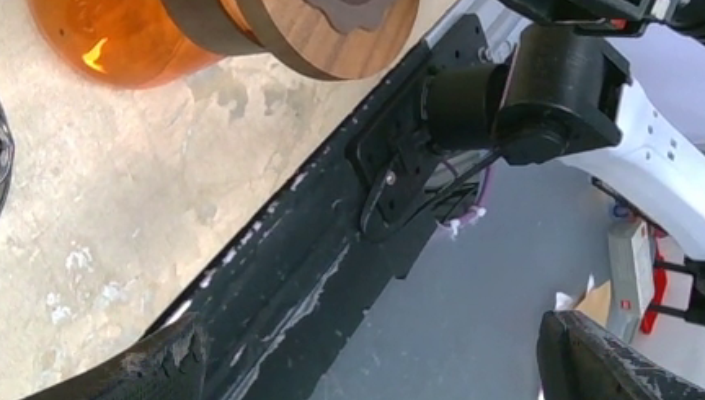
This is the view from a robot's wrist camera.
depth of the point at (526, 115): 0.44 metres
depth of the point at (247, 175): 0.41 metres
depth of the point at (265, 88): 0.42 metres
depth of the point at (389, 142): 0.50 metres
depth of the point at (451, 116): 0.50 metres
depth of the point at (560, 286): 0.74 metres
